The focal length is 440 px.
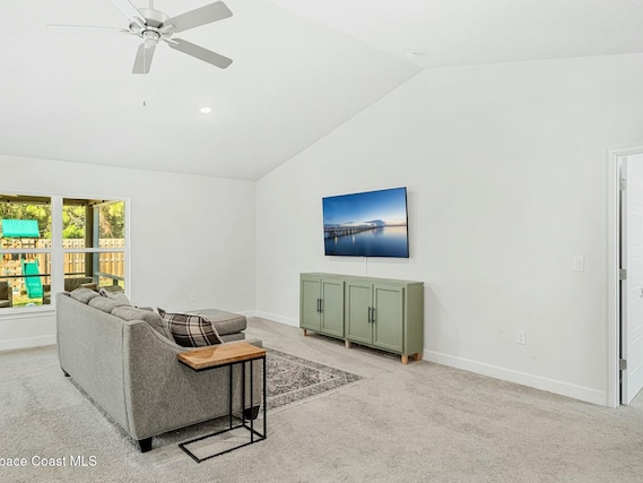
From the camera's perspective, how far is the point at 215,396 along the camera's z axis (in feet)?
9.66

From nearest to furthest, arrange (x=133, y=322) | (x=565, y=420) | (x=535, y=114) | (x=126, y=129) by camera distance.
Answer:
(x=133, y=322), (x=565, y=420), (x=535, y=114), (x=126, y=129)

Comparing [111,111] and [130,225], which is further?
[130,225]

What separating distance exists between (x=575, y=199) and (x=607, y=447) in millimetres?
1909

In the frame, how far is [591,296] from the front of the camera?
3.66 meters

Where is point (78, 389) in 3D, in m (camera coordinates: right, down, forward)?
(-2.13, 1.30, 3.74)

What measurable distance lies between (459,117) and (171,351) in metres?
3.56

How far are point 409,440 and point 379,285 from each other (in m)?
2.14

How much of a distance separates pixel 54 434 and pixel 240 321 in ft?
5.57

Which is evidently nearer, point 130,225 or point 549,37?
point 549,37

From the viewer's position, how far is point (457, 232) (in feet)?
15.0

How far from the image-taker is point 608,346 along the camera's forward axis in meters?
3.56

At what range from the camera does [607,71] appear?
356 cm

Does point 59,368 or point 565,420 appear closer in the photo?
point 565,420

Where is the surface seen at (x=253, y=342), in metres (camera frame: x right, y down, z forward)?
(-0.52, 0.76, 3.28)

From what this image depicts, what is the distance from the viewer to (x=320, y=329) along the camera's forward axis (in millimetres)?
5597

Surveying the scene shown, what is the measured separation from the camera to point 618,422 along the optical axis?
3.24 meters

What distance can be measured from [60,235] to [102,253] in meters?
0.57

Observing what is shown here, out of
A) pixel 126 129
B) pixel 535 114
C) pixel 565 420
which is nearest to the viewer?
pixel 565 420

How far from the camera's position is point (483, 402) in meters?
3.59

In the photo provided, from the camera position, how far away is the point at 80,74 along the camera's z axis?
3720 millimetres

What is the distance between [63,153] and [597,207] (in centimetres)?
566

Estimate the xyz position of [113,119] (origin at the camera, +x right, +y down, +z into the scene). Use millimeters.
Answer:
(-2237, -1311, 4605)
